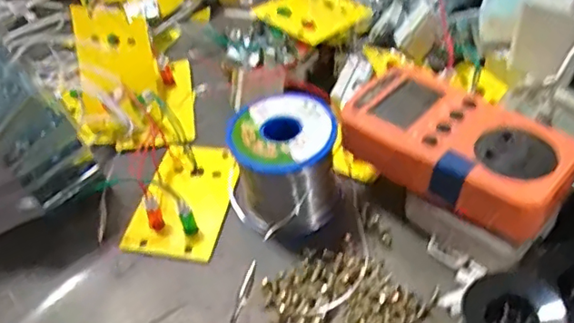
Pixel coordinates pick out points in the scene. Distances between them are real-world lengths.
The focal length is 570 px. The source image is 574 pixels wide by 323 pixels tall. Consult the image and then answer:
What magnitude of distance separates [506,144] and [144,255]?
22.3 centimetres

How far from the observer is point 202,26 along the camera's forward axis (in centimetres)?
53.8

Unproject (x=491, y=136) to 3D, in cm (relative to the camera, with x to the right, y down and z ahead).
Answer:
(11.3, -1.4, 31.6)

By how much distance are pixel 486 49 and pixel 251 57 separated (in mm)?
185

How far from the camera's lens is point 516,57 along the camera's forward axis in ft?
1.316

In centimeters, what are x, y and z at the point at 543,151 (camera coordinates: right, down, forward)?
(13.6, -0.5, 30.4)

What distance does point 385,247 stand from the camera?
349 millimetres

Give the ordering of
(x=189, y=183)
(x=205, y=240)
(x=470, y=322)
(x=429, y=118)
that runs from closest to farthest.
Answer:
(x=470, y=322) < (x=429, y=118) < (x=205, y=240) < (x=189, y=183)

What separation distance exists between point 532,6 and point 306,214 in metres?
0.203

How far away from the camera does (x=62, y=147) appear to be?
13.86 inches

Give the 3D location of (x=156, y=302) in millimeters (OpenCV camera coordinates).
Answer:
(-75, 81, 329)

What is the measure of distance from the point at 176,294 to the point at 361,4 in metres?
0.286

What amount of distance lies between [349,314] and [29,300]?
7.29 inches

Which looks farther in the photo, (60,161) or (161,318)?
(60,161)

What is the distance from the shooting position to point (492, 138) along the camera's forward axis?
0.315 metres

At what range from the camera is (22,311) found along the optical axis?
0.328 m

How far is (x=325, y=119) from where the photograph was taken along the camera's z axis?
34.0 cm

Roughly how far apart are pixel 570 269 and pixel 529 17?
174 mm

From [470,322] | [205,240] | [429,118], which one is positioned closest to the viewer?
[470,322]

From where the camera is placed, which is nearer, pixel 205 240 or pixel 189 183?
pixel 205 240

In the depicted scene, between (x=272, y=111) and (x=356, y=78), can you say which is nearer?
(x=272, y=111)

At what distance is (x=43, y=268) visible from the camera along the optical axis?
354 millimetres

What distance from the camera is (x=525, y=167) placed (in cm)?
29.9
